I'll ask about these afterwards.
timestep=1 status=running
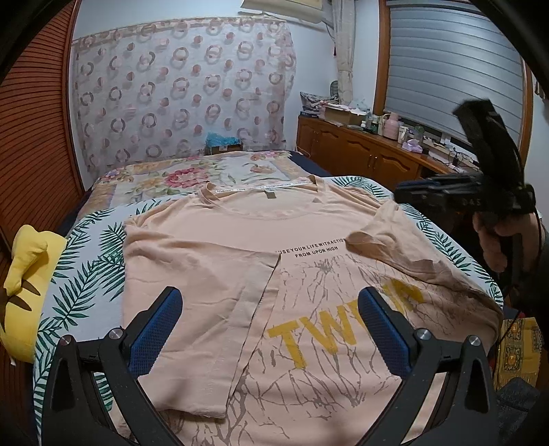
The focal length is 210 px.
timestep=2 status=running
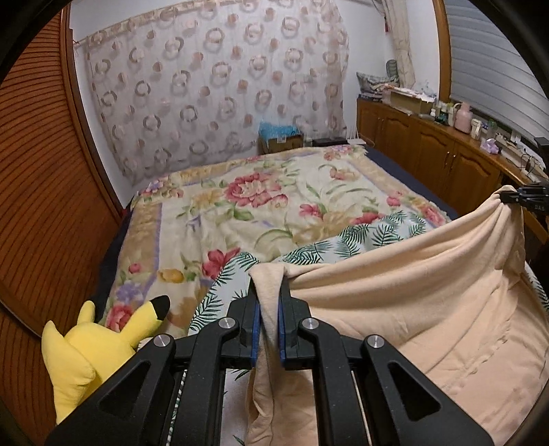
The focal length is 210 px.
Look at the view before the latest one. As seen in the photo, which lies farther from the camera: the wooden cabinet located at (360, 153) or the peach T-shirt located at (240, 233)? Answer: the wooden cabinet
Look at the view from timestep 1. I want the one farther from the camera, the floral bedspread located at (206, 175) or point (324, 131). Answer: point (324, 131)
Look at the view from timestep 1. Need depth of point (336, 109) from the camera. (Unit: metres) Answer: around 1.55 metres
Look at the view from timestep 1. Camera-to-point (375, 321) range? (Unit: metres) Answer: around 0.09 metres
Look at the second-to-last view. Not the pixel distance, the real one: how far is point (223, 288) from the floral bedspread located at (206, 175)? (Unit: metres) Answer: around 1.01 metres
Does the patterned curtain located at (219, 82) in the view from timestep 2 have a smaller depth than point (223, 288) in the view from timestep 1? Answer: nope
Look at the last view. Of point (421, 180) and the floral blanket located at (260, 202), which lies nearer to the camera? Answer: the floral blanket located at (260, 202)
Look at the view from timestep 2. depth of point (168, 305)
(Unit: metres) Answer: around 0.43 metres
